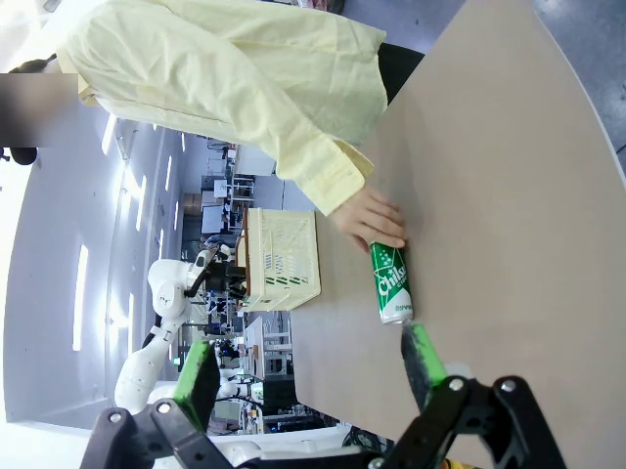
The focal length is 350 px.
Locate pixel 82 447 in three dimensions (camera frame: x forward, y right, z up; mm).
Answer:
(1419, -1306, -1178)

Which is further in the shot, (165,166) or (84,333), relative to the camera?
(165,166)

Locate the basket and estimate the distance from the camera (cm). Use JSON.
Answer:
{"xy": [281, 258], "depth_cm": 96.0}

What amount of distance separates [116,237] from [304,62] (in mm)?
4366

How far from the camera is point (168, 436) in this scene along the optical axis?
0.265 feet

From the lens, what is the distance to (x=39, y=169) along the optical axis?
2031 mm

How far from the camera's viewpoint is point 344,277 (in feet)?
2.646

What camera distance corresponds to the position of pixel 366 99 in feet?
2.312

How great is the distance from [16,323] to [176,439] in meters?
2.590

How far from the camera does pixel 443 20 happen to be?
1415 millimetres

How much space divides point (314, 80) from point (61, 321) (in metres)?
3.008

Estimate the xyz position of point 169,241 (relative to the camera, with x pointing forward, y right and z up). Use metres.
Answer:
(4.973, -2.157, -0.022)

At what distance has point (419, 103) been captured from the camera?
1.695ft

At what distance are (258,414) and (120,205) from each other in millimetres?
3315

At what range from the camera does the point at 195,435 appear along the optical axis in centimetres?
8.1

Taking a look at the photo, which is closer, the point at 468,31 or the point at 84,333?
the point at 468,31

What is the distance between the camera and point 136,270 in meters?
4.929

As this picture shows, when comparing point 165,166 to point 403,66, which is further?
point 165,166
